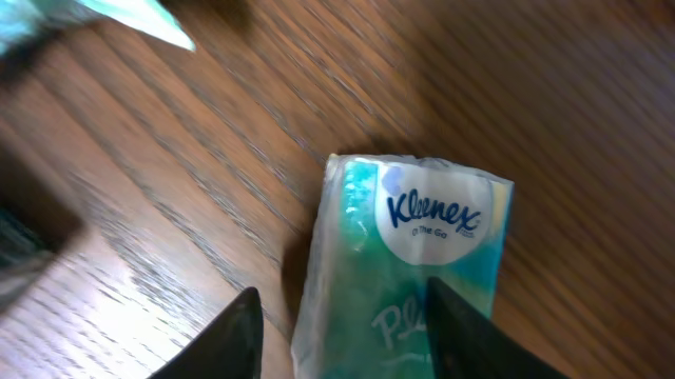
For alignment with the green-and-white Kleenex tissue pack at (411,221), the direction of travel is right.
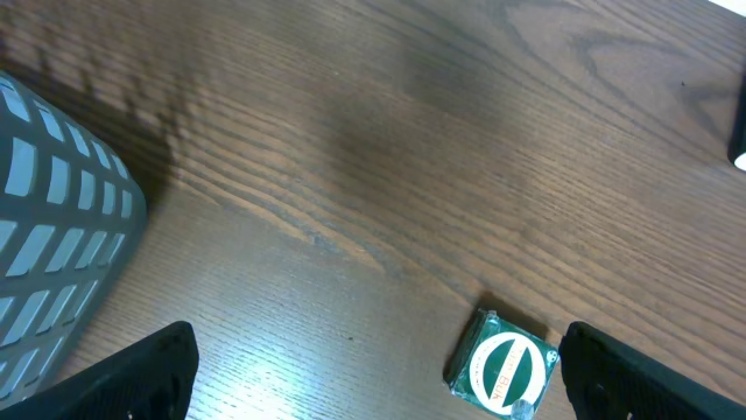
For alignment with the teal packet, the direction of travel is right.
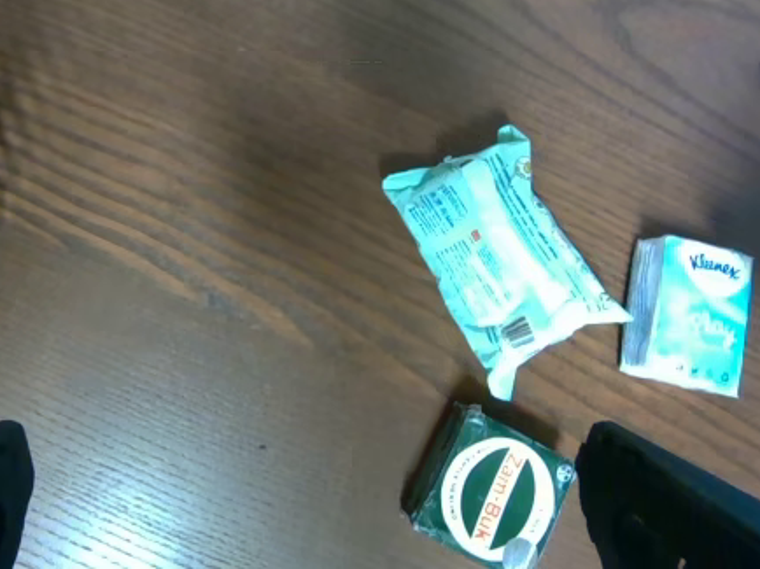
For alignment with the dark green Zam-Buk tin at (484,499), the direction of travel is right.
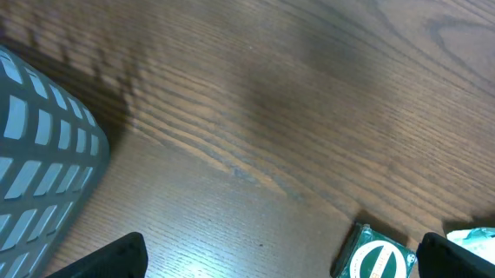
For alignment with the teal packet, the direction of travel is right.
